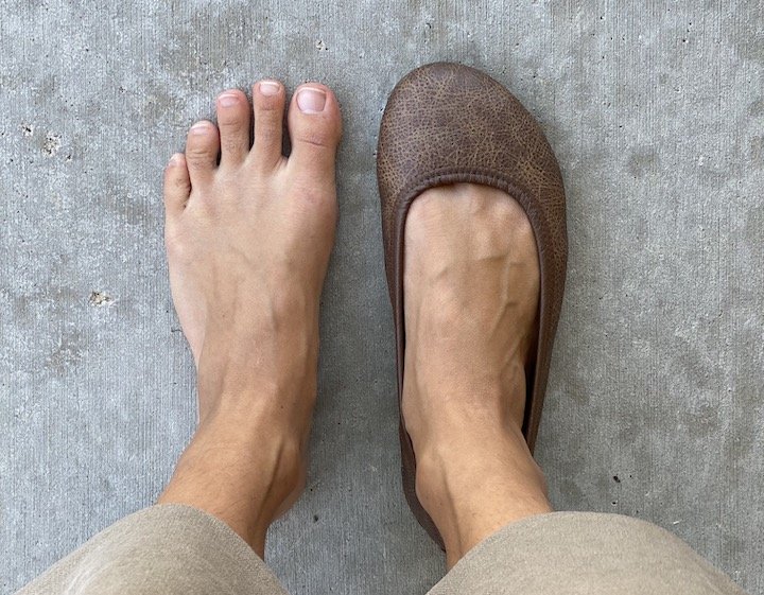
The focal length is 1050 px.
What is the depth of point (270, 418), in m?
0.54
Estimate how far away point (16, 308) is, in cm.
57.5
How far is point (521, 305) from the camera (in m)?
0.56
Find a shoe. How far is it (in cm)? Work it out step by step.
Position in the image: (470, 152)
Opposite edges: (440, 542), (457, 67)
Size in the image = sqrt((457 - 440)**2 + (542 - 67)**2) = 475 px
Physical size ~ 25.0 cm
Distance from the camera = focal length * physical size / size in the image = 1050 * 25.0 / 475 = 55.3 cm
